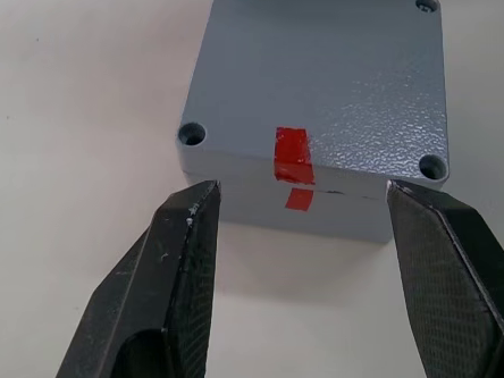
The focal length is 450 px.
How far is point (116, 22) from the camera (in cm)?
21.2
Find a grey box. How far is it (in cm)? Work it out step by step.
Position in the image: (337, 63)
Opposite edges: (188, 92), (445, 124)
Apparent span = √((445 - 188)² + (124 - 92)²) = 259 px
Real span ≈ 7.4 cm
Distance = focal length · real span / apparent span = 450 · 7.4 / 259 = 12.9 cm
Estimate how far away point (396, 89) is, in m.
0.13
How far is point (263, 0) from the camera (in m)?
0.15
